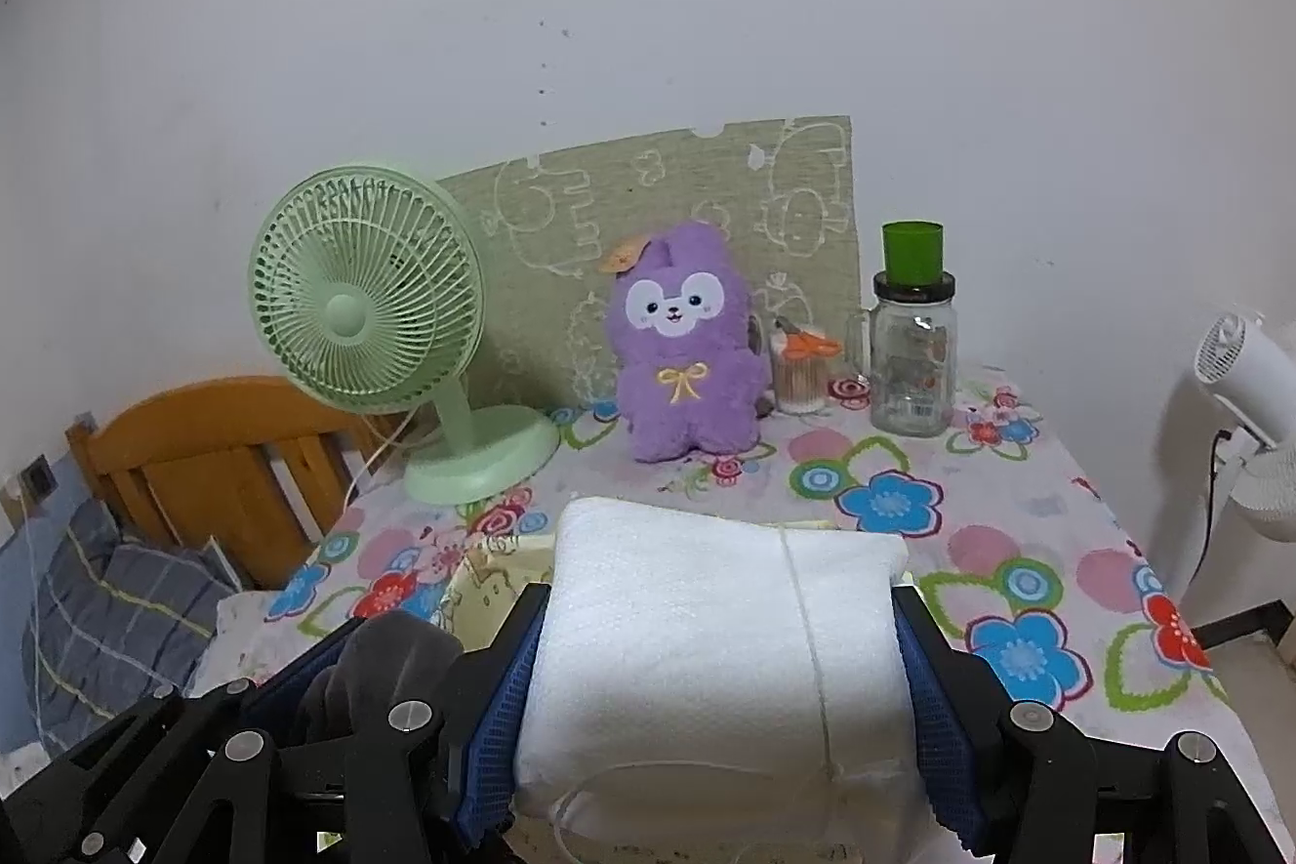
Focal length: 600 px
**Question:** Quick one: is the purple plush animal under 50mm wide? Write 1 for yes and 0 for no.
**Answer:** 0

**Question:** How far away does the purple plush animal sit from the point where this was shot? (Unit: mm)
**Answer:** 520mm or so.

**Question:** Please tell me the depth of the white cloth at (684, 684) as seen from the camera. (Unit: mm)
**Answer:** It's about 90mm away.

